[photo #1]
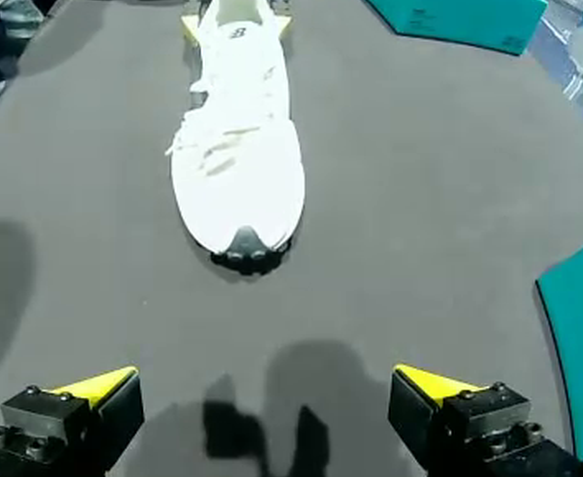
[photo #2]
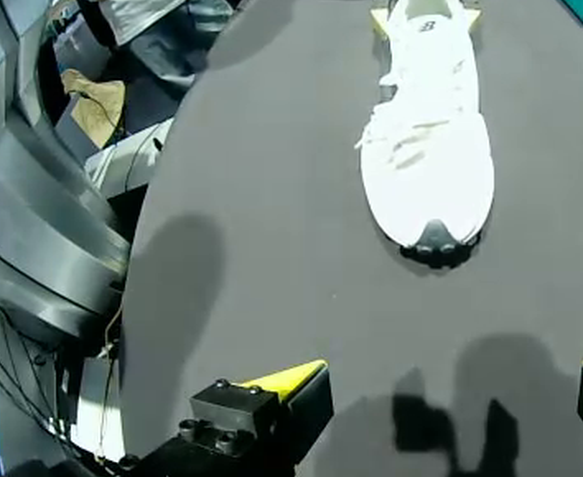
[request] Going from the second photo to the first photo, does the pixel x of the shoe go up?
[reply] No
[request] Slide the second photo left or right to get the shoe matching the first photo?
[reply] Left
